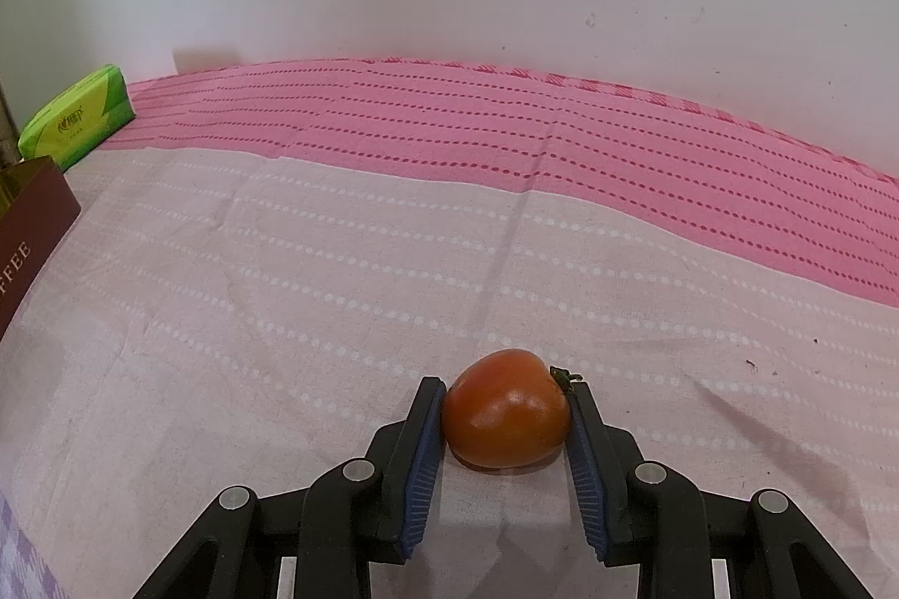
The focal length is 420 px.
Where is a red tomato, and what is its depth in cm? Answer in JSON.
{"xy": [505, 419], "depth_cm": 10.2}
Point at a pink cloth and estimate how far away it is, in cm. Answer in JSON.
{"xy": [296, 299], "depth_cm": 15.0}
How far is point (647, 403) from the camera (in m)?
0.129
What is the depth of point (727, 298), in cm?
15.9
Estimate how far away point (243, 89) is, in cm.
28.4
